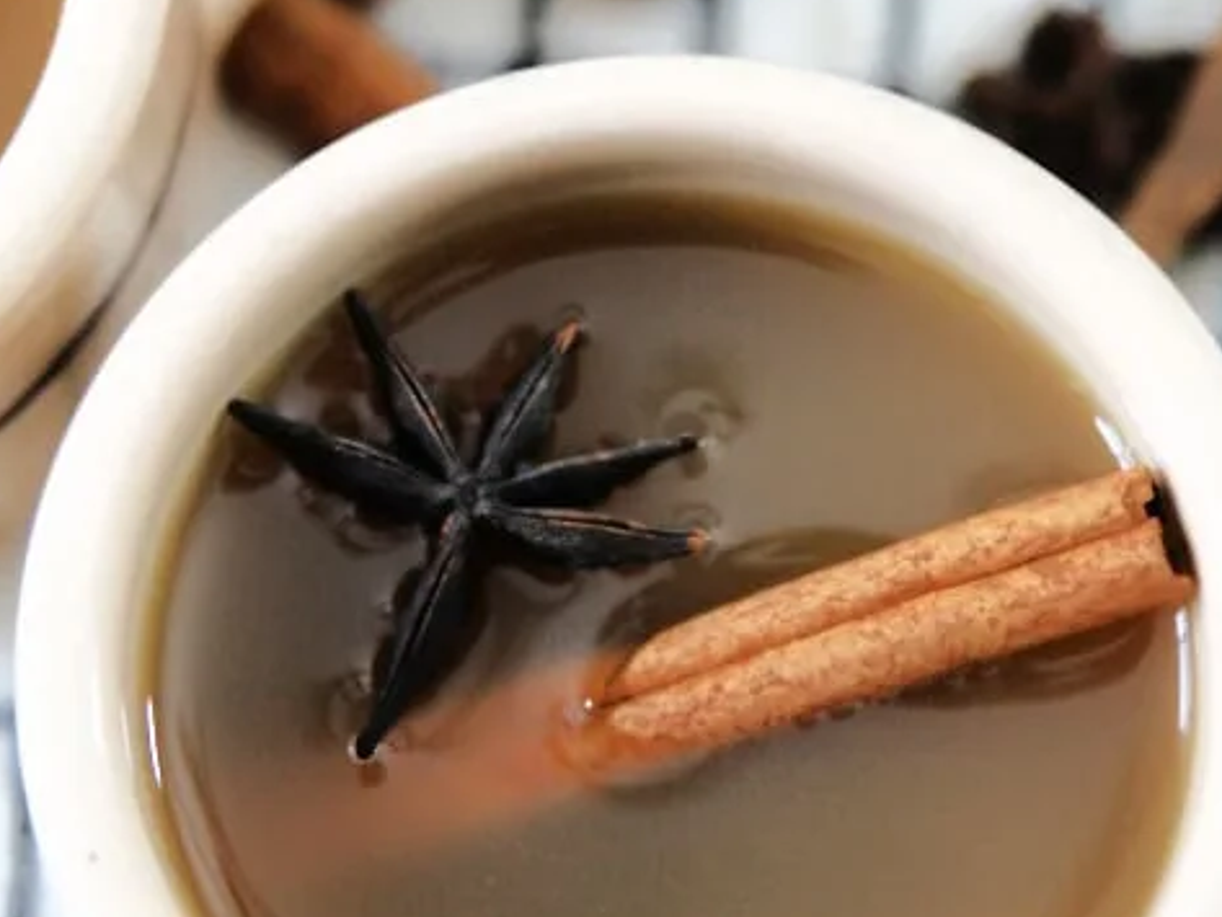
Would you mind estimating how wide the star anise pod is (millimeters)? Return JSON.
Answer:
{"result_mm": 32}
Depth to the mug rim at column 1008, row 264, please. [millimeters] Return JSON.
Answer:
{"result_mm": 286}
